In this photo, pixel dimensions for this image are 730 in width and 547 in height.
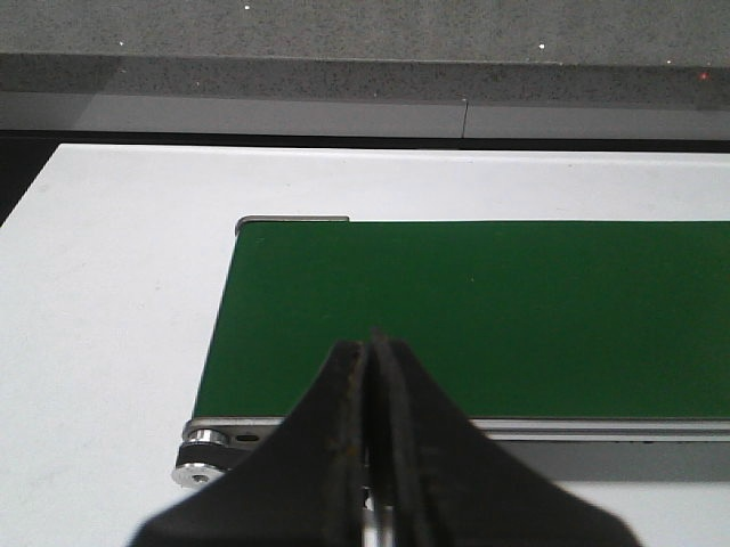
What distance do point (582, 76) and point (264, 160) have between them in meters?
0.311

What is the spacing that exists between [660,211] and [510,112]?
0.165 meters

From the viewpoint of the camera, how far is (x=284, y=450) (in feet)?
0.241

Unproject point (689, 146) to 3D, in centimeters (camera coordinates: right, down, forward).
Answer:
(32.8, -10.3, 57.3)

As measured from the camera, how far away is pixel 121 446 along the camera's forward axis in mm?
349

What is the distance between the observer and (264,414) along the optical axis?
289 millimetres

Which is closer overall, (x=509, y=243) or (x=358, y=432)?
(x=358, y=432)

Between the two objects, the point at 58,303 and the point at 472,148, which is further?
the point at 472,148

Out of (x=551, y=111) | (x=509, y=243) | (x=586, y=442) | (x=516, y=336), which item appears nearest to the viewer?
(x=586, y=442)

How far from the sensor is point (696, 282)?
1.164 ft

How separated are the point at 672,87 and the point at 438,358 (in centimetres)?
37.8

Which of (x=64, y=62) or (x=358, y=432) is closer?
(x=358, y=432)

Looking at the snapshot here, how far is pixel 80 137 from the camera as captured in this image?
1.934 ft

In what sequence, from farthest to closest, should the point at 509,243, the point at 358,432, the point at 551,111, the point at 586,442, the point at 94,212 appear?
the point at 551,111 > the point at 94,212 > the point at 509,243 > the point at 586,442 > the point at 358,432

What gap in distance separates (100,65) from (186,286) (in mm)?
241

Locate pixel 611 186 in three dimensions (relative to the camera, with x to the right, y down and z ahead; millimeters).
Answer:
(232, -59, 532)

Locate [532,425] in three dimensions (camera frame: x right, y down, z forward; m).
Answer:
(0.085, 0.091, 0.289)

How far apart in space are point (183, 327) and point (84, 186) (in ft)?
0.696

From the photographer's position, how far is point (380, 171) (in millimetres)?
551

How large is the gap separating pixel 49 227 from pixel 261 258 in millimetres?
239

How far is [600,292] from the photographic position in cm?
34.9

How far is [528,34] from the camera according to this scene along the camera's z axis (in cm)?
54.6

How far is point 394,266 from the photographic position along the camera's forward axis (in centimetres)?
36.5
